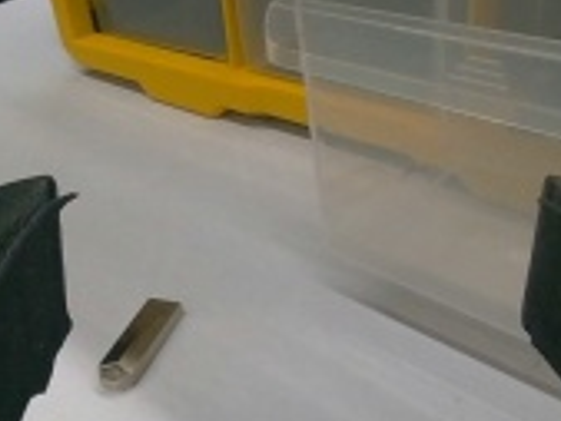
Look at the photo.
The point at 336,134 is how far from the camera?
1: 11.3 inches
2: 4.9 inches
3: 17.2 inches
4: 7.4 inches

4

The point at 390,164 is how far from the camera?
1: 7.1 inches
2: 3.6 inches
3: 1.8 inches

1

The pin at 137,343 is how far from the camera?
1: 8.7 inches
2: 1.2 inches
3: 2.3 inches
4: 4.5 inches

1

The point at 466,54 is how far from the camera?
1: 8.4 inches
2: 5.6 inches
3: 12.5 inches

2

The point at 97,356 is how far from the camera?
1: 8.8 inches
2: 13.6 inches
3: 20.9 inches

1

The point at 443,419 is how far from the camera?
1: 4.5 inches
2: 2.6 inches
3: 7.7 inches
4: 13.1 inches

3

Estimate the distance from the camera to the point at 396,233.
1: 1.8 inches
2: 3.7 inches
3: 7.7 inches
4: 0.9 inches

3

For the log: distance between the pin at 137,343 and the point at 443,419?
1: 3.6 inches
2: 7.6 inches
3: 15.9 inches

1

